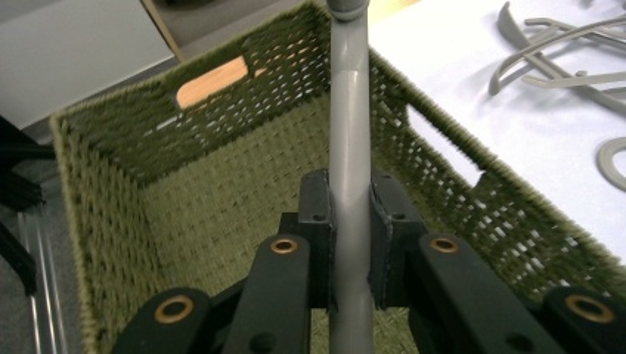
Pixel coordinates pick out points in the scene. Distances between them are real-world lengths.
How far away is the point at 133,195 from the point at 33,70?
116.1 centimetres

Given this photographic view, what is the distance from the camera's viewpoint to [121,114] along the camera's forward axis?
0.293 m

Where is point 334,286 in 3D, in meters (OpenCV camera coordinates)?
(0.006, 0.032, 0.093)

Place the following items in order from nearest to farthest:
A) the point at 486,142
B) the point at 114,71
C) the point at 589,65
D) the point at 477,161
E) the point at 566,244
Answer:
1. the point at 566,244
2. the point at 477,161
3. the point at 486,142
4. the point at 589,65
5. the point at 114,71

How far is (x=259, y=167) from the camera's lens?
1.148 ft

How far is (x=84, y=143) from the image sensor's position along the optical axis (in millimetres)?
283

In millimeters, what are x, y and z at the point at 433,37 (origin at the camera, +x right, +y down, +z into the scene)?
(162, -189, 432)

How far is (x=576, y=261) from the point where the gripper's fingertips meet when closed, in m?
0.152

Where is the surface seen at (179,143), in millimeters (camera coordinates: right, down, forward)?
(-144, -36, 343)

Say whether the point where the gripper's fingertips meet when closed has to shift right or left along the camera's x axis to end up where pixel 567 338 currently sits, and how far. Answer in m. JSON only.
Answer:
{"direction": "right", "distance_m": 0.034}

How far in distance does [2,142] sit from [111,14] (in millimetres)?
546

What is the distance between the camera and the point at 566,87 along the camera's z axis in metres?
0.363

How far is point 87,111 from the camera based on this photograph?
0.906 feet

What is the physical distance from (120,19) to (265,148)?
3.758 ft

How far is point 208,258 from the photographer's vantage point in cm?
30.5

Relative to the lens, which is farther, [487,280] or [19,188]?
[19,188]

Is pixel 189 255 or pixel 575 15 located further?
pixel 575 15

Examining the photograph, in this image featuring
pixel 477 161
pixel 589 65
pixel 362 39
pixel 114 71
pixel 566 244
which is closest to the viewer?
pixel 362 39

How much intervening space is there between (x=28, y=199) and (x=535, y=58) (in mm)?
1401

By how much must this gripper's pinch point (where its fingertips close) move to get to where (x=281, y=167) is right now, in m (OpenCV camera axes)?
(-0.044, -0.018, 0.233)

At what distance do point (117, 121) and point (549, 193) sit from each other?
0.412 metres

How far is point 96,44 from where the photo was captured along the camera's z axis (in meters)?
1.156

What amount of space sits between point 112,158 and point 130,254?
4.37 inches

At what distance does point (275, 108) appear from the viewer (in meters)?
0.377

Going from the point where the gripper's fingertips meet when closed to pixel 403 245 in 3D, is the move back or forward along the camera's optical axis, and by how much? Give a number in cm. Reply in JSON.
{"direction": "back", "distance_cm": 3.5}

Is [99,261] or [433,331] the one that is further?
[99,261]

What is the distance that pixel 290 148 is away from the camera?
35.7 cm
